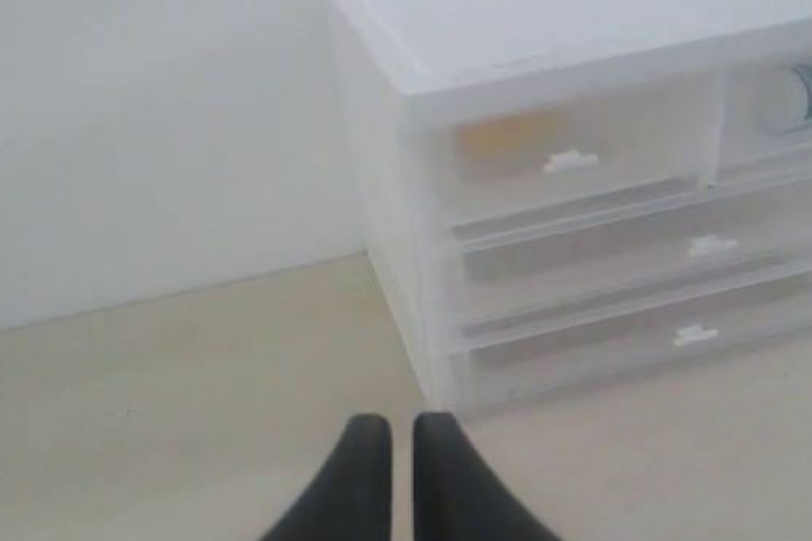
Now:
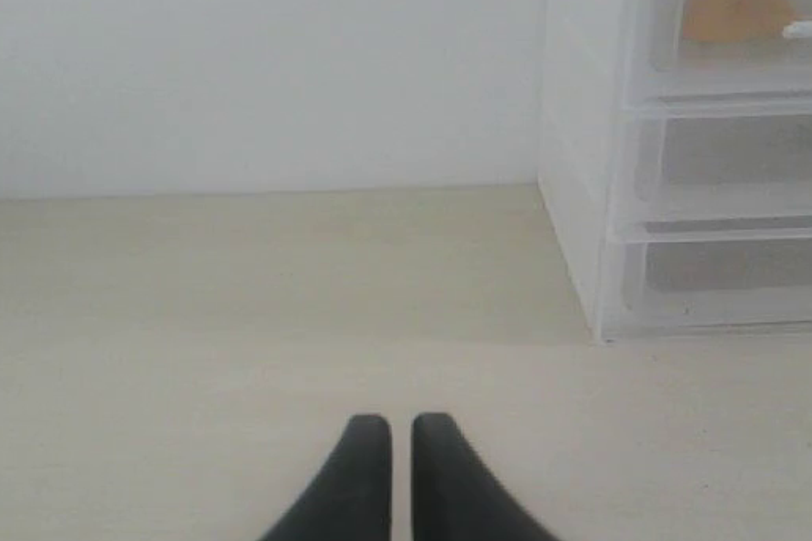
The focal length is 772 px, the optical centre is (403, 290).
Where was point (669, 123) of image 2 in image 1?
[463, 255]
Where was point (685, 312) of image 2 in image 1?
[511, 392]
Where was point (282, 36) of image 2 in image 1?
[82, 161]
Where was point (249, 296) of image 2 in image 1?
[99, 445]
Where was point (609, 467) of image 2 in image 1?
out of view
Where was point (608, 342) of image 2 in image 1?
hidden
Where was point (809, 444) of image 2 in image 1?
[626, 512]
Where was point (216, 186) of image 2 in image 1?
[43, 310]
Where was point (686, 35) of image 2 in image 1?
[463, 175]
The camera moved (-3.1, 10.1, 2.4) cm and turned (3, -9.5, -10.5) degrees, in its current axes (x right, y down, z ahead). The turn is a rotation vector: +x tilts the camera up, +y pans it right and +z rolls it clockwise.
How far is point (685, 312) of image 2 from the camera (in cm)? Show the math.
Same point in image 1: (511, 392)
Lens distortion: small
Corrected for the turn = (511, 392) rotated by (-3, 9.5, 10.5) degrees = (621, 469)
Parallax in y = 469 − 312 = 157 px
Pixels from centre = 469 − 290 = 179 px
Depth = (focal length × move down − pixels from centre × move ahead) ÷ parallax = (772 × 10.1 − 179 × 2.4) ÷ 157 = (7797.2 − 429.6) ÷ 157 = 7367.6 ÷ 157 = 46.9 cm
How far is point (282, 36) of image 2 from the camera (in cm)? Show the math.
Same point in image 1: (82, 161)
Lens distortion: small
Corrected for the turn = (82, 161) rotated by (-3, 9.5, 10.5) degrees = (248, 166)
Parallax in y = 166 − 36 = 130 px
Pixels from centre = 166 − 290 = -124 px
Depth = (focal length × move down − pixels from centre × move ahead) ÷ parallax = (772 × 10.1 − (-124) × 2.4) ÷ 130 = (7797.2 − (-297.6)) ÷ 130 = 8094.8 ÷ 130 = 62.3 cm
